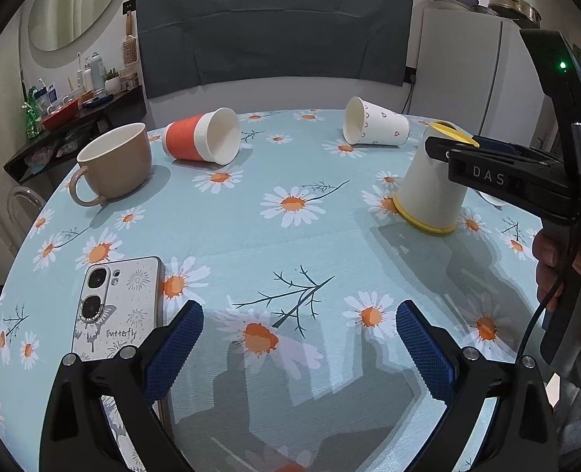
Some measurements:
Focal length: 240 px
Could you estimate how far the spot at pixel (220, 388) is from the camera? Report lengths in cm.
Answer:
11.4 cm from the camera.
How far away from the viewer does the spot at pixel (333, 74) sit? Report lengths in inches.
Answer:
I'd estimate 33.5 in.
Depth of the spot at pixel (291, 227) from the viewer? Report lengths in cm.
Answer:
The spot at pixel (291, 227) sits about 20.8 cm away.
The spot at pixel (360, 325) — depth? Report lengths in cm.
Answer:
Somewhere near 14.5 cm.
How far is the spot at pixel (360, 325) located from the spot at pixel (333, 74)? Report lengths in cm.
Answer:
Looks like 103.7 cm.
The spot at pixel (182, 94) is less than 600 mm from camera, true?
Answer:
No.
